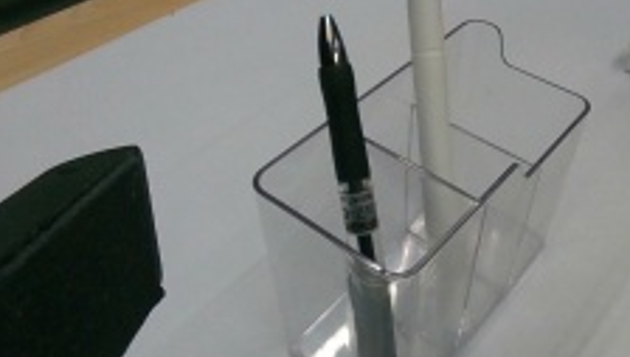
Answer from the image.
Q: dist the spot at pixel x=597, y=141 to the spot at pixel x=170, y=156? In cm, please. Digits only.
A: 24.6
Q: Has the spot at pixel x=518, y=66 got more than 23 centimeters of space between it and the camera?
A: Yes
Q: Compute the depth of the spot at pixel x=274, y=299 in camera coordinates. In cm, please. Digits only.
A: 28.2
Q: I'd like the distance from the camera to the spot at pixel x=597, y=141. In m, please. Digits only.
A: 0.339
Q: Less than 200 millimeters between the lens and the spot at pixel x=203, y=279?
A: No
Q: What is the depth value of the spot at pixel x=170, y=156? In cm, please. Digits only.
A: 35.7
